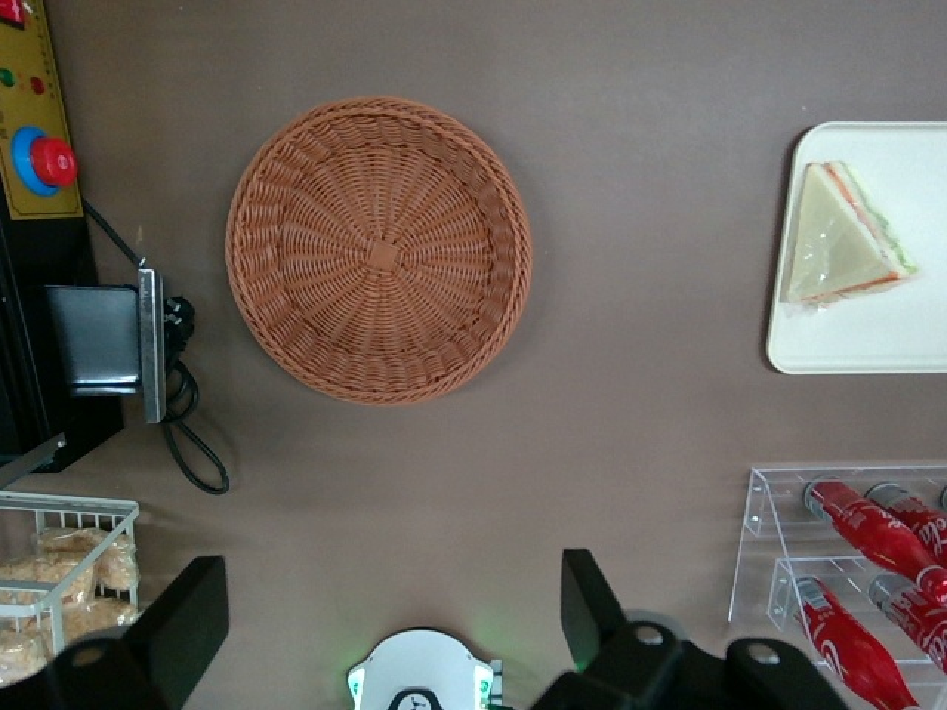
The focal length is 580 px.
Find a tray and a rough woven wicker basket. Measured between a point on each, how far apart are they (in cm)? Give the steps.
Tray: at (890, 332), depth ≈ 64.3 cm
Rough woven wicker basket: at (379, 250), depth ≈ 58.7 cm
Gap across the image ≈ 57.1 cm
Depth gap = 64.3 − 58.7 = 5.6 cm
Distance = √(gap across the image² + depth gap²) = √(57.1² + 5.6²) = 57.4 cm
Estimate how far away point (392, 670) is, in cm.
71.1
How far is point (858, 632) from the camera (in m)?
0.556
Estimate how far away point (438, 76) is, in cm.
55.7
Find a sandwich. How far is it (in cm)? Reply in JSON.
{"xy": [847, 252], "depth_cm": 55.2}
